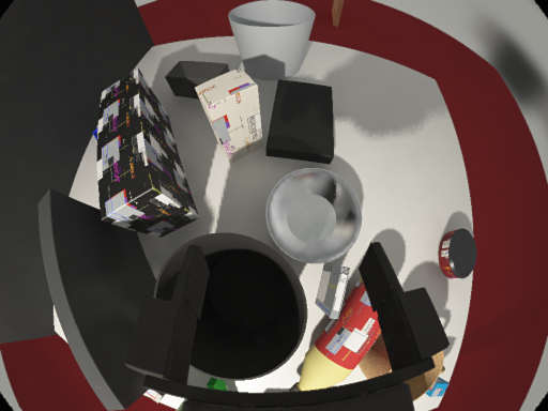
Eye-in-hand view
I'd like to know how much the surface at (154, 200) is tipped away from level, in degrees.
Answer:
90
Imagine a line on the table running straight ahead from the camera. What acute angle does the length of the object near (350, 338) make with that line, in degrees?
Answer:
36
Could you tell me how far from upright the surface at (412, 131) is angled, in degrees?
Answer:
90
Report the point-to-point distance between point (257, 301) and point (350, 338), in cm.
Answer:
13
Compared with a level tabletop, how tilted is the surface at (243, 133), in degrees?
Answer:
90
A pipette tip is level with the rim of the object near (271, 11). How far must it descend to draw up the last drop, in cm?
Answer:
13
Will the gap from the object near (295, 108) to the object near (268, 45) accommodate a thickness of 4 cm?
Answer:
nope
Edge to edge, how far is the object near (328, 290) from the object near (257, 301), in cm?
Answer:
3
